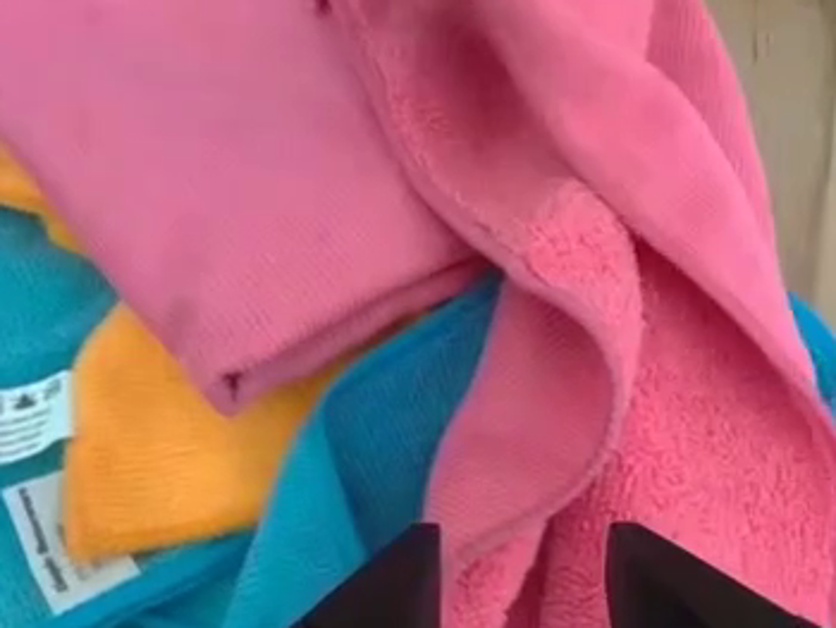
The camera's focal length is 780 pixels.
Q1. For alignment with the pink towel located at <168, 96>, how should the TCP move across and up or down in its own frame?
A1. The sideways and vertical offset from the gripper's axis to the pink towel located at <168, 96> is 0.08 metres to the left and 0.06 metres up.

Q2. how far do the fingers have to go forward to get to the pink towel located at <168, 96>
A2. 0.11 metres.

